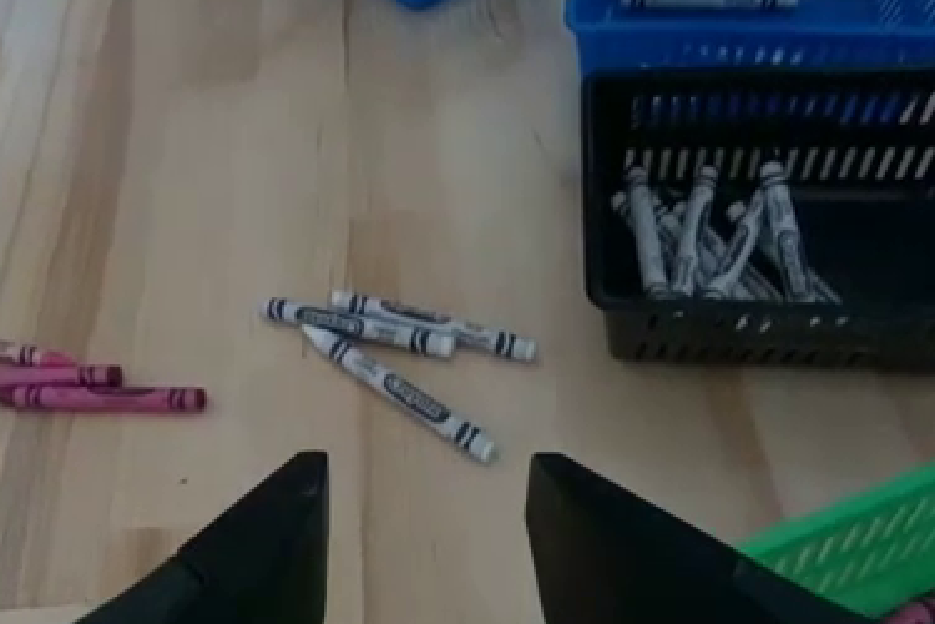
Seen through the front of a slide of this image, which side holds the maroon crayon located at [923, 612], right or left?
right
Would light from a torch held at the silvery grey crayon located at [465, 435] have to travel right or left across the picture to reach the maroon crayon located at [923, 612]?
right
